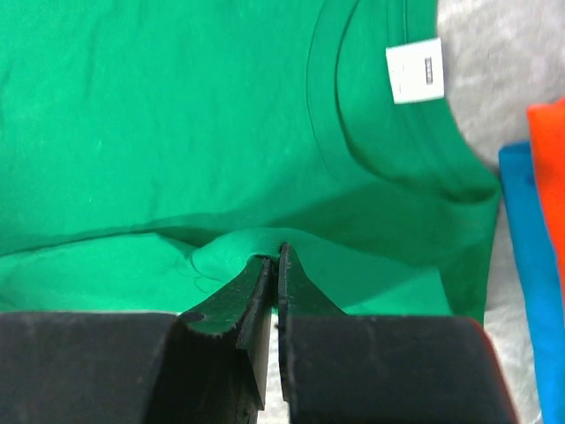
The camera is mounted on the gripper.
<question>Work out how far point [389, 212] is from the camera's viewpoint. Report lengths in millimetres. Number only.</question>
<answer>241</answer>
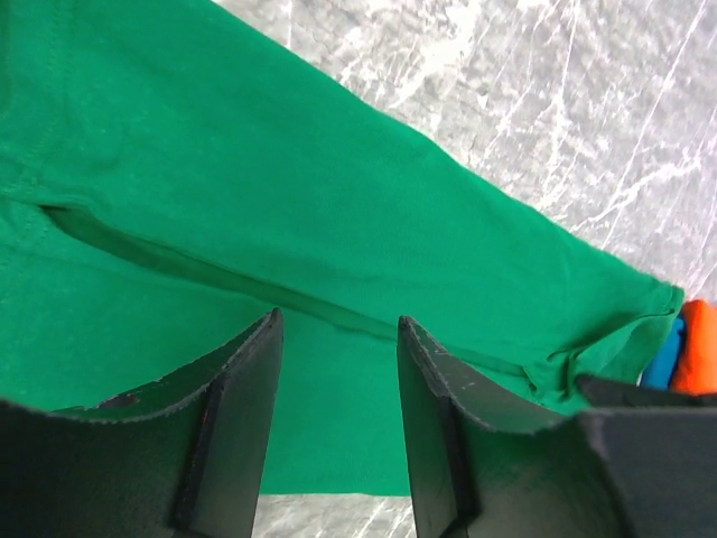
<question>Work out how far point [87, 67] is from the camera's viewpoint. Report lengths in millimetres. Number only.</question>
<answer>180</answer>
